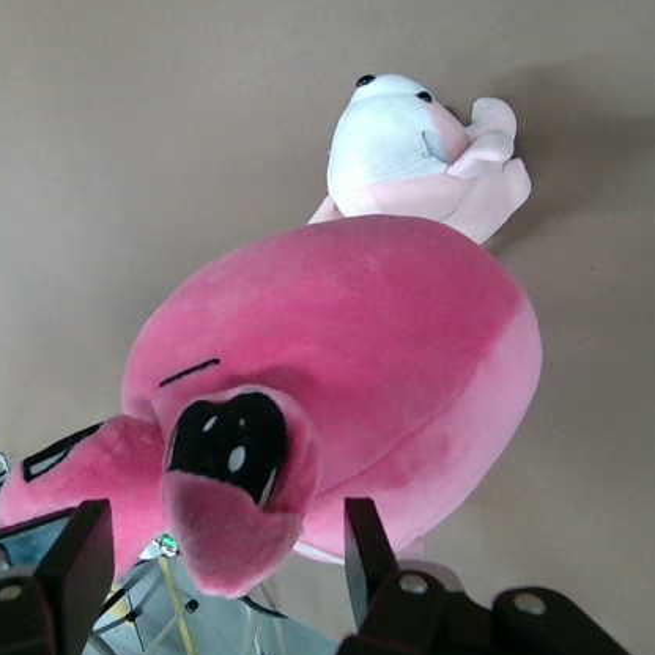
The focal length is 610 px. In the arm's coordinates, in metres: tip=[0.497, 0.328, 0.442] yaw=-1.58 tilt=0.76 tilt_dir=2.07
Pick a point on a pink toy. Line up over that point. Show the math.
Pink toy: at (337, 361)
Going straight down, the gripper lands at: (226, 523)
Offset right in the image ≈ -0.007 m (measured in the arm's xy plane; from this camera angle, the point appears right of the landing spot)
Offset up in the image ≈ 0.018 m
Image right, in the arm's axes = (cos(yaw), sin(yaw)) = (cos(-1.58), sin(-1.58)) = (-0.009, -1.000)
Image up, in the arm's axes = (-sin(yaw), cos(yaw)) = (1.000, -0.009)
Move = offset right × image right + offset up × image up = -0.007 × (-0.009, -1.000) + 0.018 × (1.000, -0.009) = (0.018, 0.007) m
Goal = tip + move = (0.497, 0.328) + (0.018, 0.007) = (0.515, 0.335) m
Distance to move = √(0.018² + 0.007²) = 0.019 m
Lined up already (within 0.02 m)? 0.019 < 0.02, so yes
